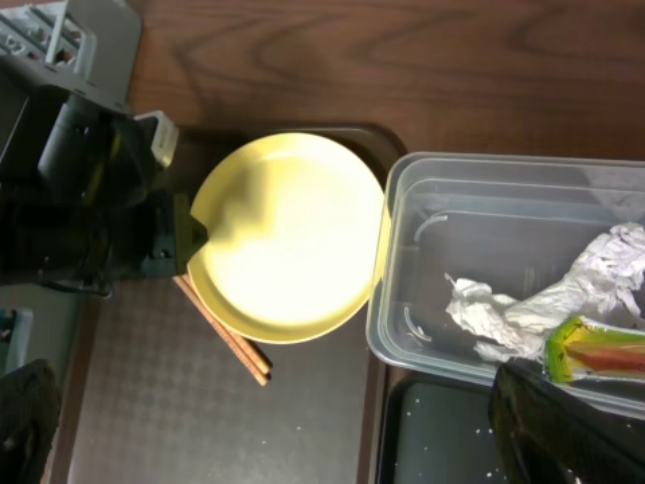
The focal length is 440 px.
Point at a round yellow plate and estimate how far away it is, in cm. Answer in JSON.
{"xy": [289, 210], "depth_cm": 40.1}
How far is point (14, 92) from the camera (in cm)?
20.1
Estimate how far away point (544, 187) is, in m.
0.30
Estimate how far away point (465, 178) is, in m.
0.28
